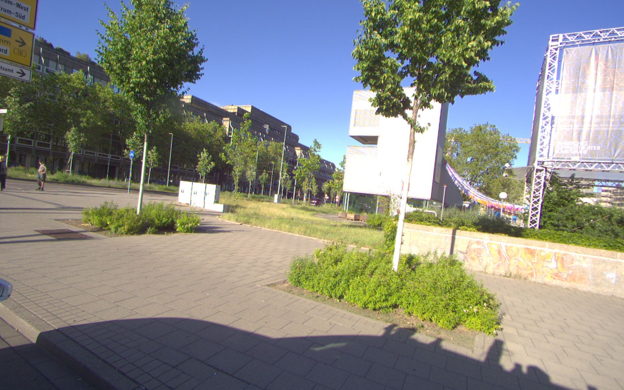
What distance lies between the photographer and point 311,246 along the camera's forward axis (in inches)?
344

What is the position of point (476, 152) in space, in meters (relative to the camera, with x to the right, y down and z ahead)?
(33.25, -10.02, 65.17)

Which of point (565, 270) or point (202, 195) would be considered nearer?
point (565, 270)

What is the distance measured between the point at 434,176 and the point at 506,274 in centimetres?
2549

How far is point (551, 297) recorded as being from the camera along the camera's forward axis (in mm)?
6063

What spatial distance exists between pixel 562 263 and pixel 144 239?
30.8 ft

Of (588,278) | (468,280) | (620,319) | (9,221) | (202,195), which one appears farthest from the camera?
(202,195)

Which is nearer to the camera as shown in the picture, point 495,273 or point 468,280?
point 468,280

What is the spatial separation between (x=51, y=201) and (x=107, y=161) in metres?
60.6

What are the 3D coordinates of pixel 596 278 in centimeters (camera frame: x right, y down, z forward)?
(609, 154, 692)

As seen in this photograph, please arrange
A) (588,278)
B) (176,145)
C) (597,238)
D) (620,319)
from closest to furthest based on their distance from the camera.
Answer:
(620,319)
(588,278)
(597,238)
(176,145)

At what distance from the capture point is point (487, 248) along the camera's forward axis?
7922 millimetres

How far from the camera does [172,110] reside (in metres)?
8.78

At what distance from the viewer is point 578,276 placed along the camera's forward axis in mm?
7065

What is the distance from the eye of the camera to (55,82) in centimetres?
4739

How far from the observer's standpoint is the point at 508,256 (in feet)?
25.3

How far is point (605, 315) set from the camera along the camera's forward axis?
5355 mm

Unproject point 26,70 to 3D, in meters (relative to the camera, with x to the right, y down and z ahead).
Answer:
(-8.35, -3.73, 9.32)

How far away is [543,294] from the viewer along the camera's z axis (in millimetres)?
6301

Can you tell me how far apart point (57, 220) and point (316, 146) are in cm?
3102

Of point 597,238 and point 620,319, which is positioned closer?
point 620,319

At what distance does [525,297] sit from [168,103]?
9486 mm

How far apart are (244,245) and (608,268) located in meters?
8.01
